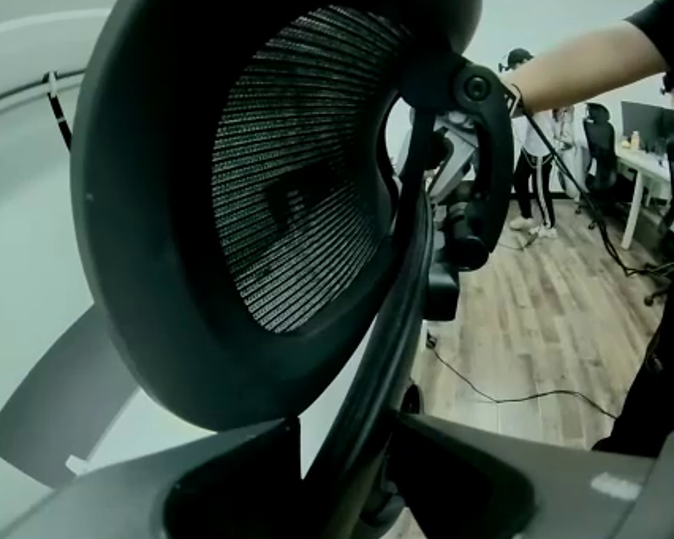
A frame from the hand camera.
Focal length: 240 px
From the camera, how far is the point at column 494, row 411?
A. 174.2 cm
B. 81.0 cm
B.
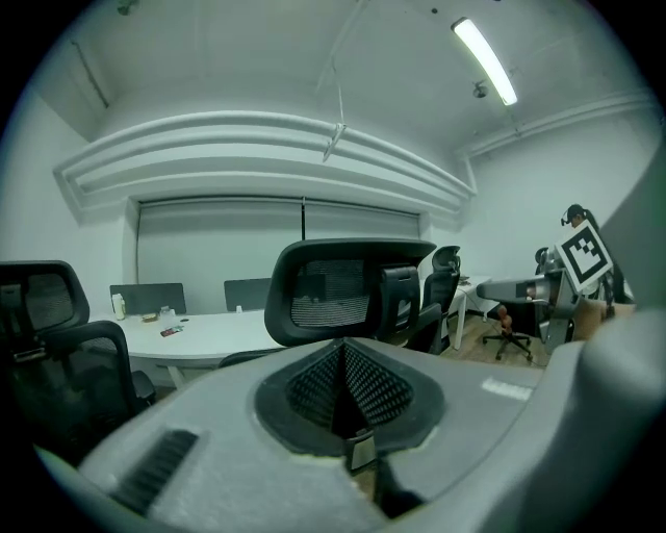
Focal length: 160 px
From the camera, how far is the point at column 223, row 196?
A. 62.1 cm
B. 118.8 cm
B.
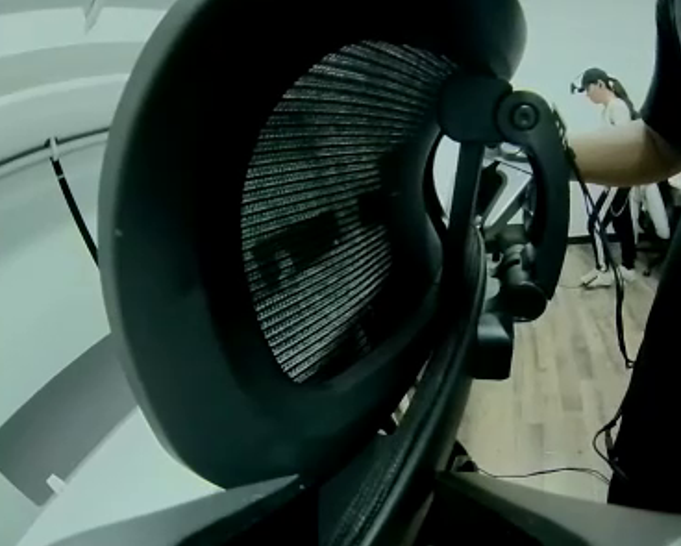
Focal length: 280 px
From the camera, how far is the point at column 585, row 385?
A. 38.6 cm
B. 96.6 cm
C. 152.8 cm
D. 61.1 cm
B.
